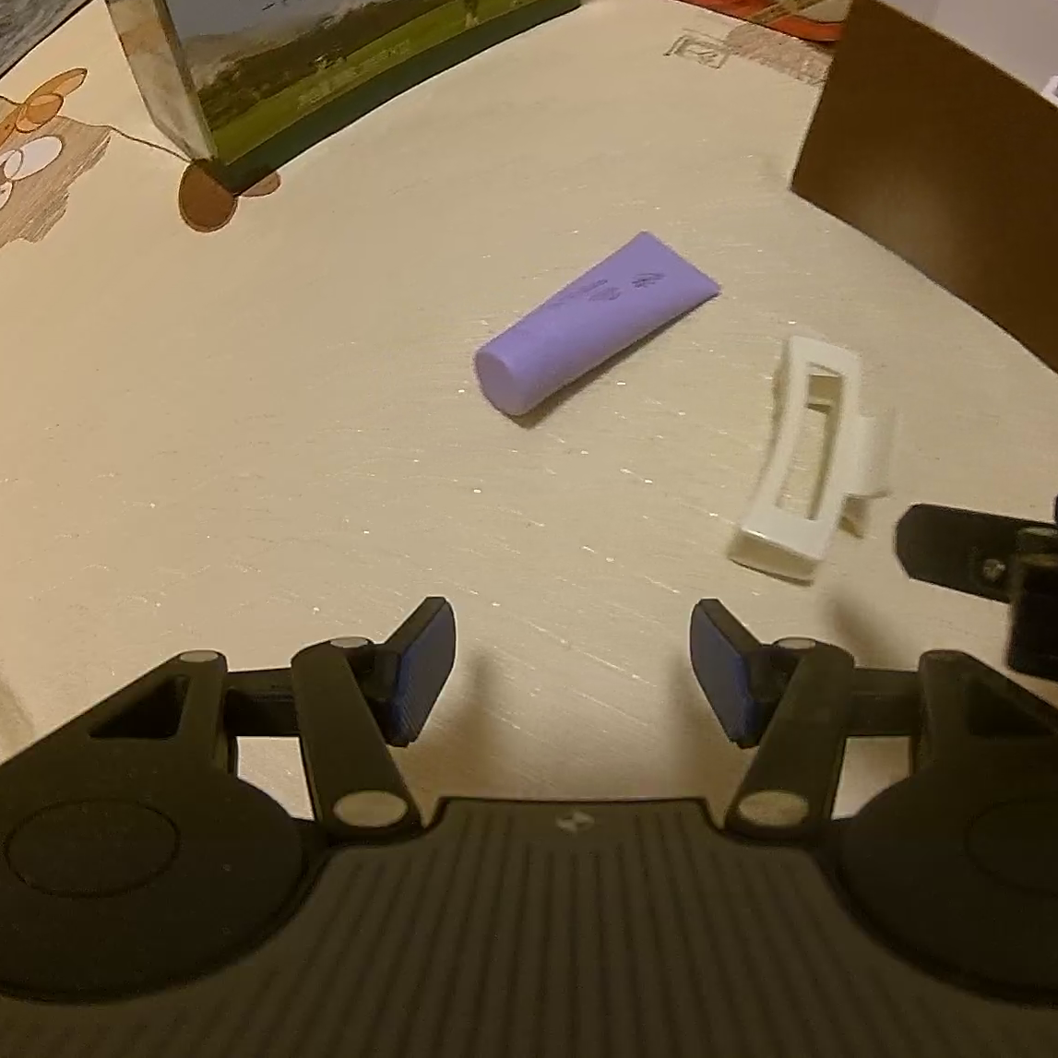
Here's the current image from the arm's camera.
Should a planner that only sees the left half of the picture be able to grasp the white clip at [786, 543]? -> no
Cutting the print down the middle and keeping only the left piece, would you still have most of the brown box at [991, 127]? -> no
